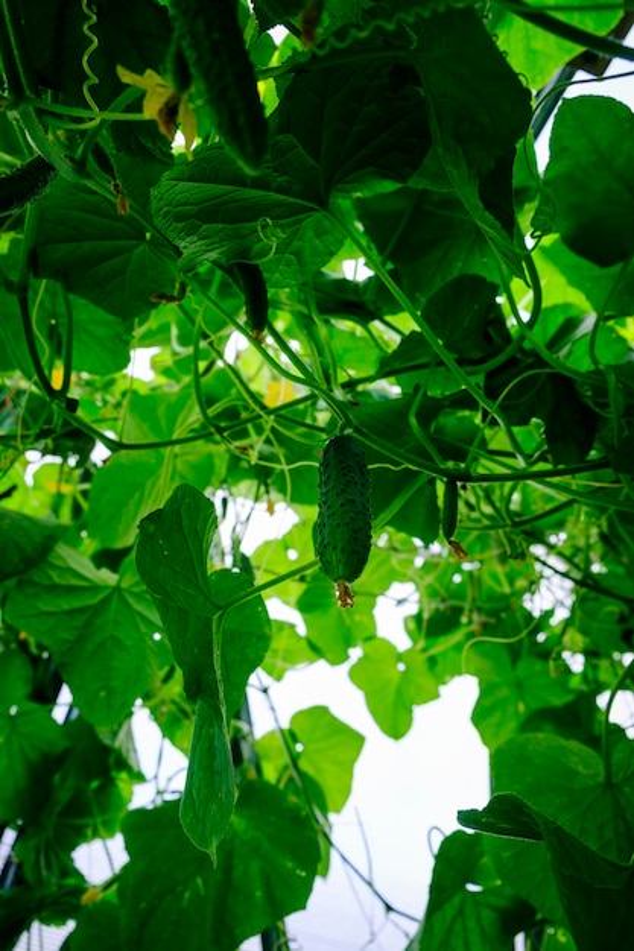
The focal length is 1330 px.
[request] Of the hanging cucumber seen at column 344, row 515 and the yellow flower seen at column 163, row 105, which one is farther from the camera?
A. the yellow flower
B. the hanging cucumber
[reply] B. the hanging cucumber
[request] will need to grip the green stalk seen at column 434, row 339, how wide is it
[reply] 5 mm.
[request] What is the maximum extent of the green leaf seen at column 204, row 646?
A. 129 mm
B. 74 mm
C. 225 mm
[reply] C. 225 mm
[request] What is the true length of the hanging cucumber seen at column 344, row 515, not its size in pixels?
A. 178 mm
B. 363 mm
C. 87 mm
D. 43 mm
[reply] C. 87 mm
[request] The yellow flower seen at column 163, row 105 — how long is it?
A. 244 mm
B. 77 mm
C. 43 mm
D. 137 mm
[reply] C. 43 mm
